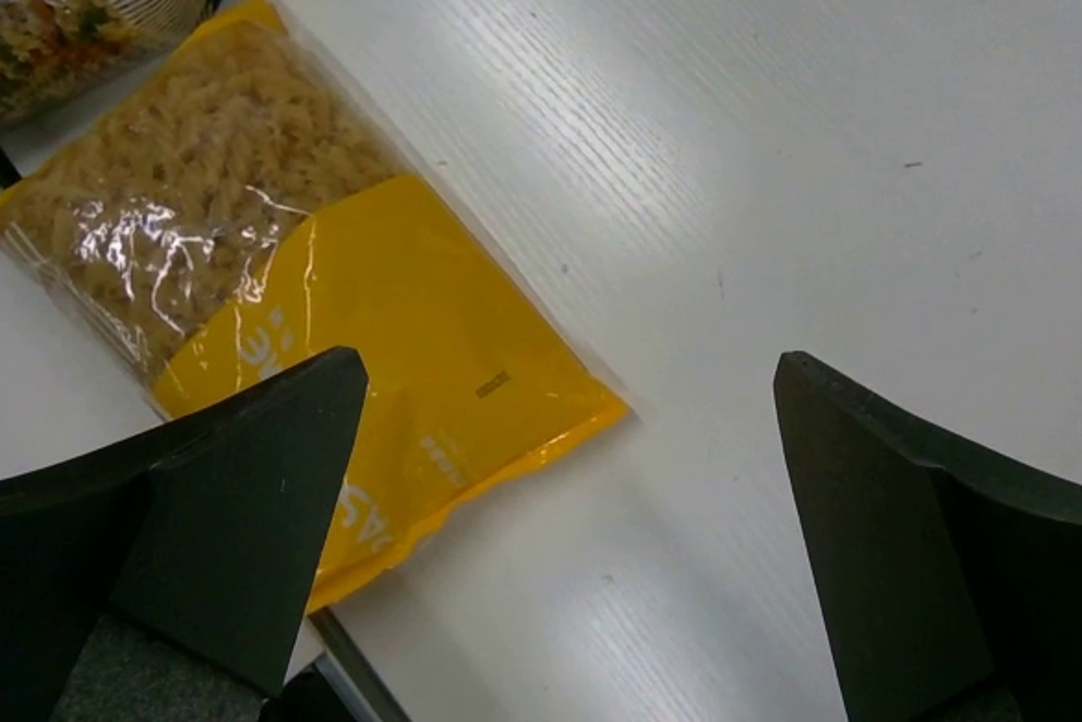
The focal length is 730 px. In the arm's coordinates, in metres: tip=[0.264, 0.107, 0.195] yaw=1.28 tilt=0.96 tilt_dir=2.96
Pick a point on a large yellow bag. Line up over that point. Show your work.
Large yellow bag: pixel (235, 228)
Going straight down, the gripper lands at: (649, 347)
Error right in the image ≈ -0.175 m
Error up in the image ≈ 0.051 m
Image right, in the arm's axes = (cos(yaw), sin(yaw)) = (cos(1.28), sin(1.28)) = (0.287, 0.958)
Image up, in the arm's axes = (-sin(yaw), cos(yaw)) = (-0.958, 0.287)
Move = error right × image right + error up × image up = -0.175 × (0.287, 0.958) + 0.051 × (-0.958, 0.287) = (-0.099, -0.153) m
Target = tip + move = (0.264, 0.107) + (-0.099, -0.153) = (0.165, -0.046) m
Distance to move = √((-0.099)² + (-0.153)²) = 0.182 m
Already lined up (within 0.02 m)? 0.182 ≥ 0.02, so no
